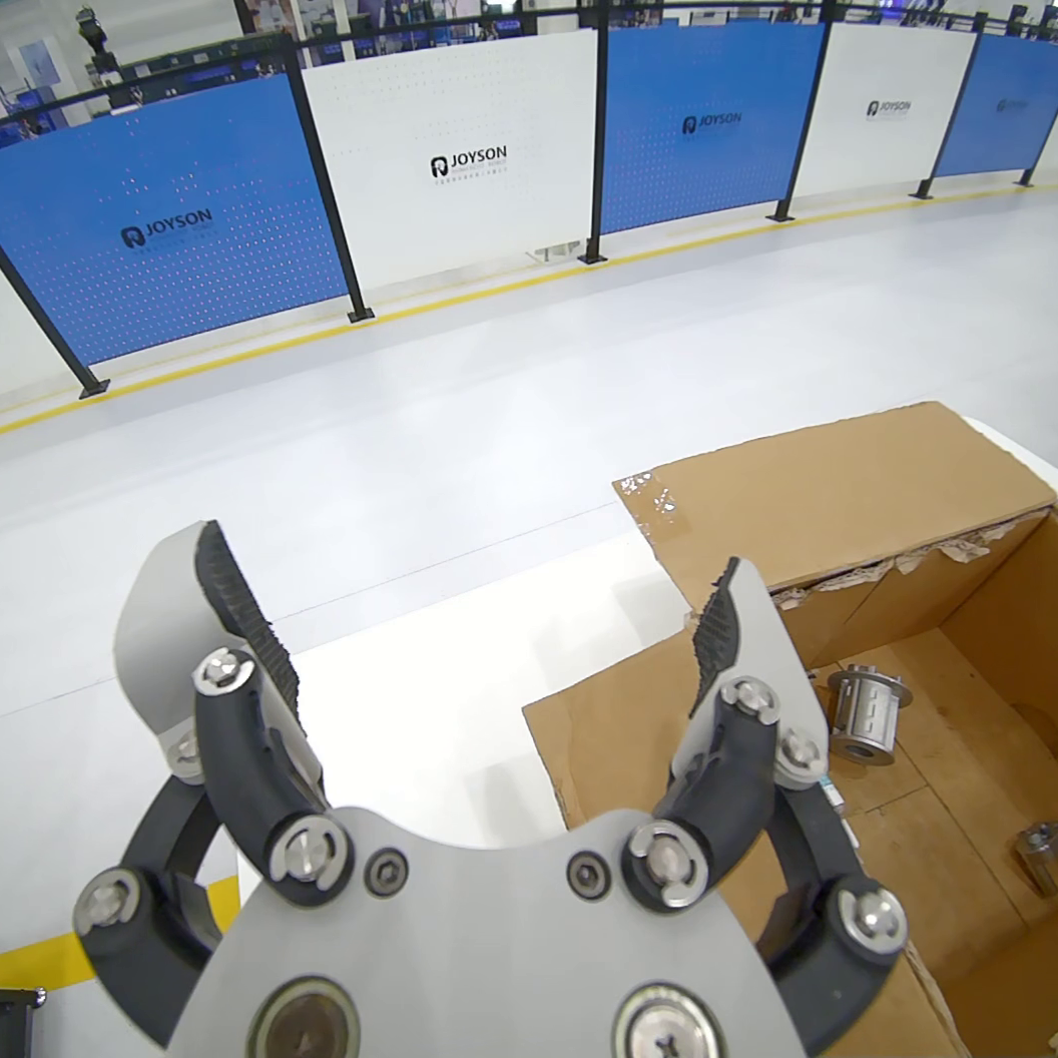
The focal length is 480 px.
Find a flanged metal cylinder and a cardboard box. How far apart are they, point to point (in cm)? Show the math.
Flanged metal cylinder: at (864, 736), depth ≈ 33.8 cm
Cardboard box: at (908, 549), depth ≈ 29.5 cm
Gap across the image ≈ 13.9 cm
Depth gap = 33.8 - 29.5 = 4.3 cm
Distance = √(gap across the image² + depth gap²) = √(13.9² + 4.3²) = 14.5 cm
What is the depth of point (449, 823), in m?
0.359
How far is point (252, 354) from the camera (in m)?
2.502
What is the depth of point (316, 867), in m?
0.072
